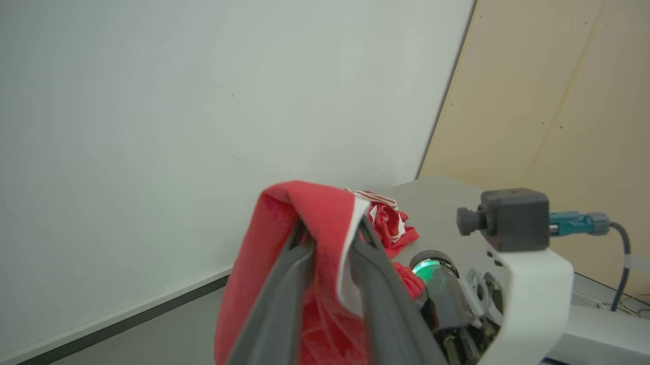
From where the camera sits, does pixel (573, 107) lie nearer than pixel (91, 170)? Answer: no
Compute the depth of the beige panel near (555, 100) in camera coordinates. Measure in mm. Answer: 1109 millimetres
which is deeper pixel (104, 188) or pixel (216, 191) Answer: pixel (216, 191)
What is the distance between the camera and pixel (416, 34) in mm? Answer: 1083 millimetres
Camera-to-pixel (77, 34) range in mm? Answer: 373 millimetres
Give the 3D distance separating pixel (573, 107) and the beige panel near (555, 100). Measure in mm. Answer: 80 millimetres
